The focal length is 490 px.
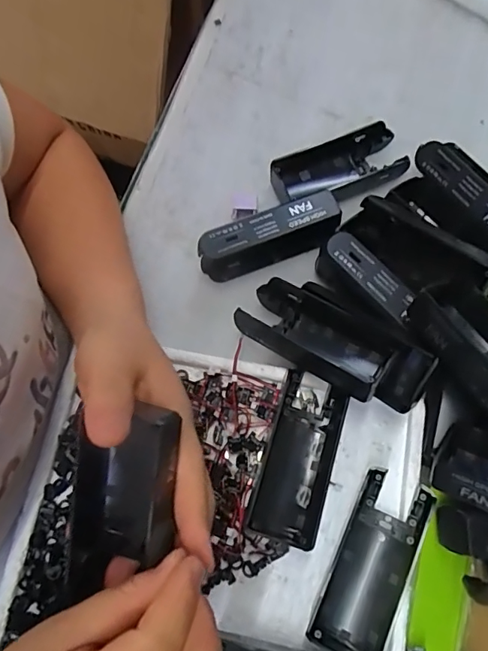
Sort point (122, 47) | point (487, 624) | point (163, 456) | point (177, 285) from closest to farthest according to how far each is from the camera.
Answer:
1. point (163, 456)
2. point (487, 624)
3. point (177, 285)
4. point (122, 47)

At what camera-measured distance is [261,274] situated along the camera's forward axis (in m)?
0.391

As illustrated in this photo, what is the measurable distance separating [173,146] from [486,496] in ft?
1.163

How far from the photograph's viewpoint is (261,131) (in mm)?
431

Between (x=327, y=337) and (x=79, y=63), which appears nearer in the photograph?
(x=327, y=337)

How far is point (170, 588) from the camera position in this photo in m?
0.197

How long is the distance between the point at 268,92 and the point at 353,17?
115mm

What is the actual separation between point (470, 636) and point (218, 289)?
0.287 metres

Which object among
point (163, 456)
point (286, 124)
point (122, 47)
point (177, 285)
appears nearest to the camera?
point (163, 456)

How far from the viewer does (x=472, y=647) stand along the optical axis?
0.297 m

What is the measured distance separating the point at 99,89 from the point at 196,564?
542 millimetres

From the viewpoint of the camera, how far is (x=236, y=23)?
459mm

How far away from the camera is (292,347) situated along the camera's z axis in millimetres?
321

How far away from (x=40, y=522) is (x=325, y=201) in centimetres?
29.7

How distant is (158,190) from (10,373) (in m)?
0.216

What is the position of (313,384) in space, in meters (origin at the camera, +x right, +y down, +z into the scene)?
(0.049, 0.042, 0.345)

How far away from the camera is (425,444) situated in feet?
1.079

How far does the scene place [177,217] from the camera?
400 mm

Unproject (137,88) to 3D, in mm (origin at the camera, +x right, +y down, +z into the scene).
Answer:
(-120, -267, 550)

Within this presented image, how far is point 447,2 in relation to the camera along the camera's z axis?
465 millimetres

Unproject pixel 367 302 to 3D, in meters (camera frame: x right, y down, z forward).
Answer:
(0.087, -0.016, 0.343)

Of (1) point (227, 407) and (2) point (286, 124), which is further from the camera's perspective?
(2) point (286, 124)
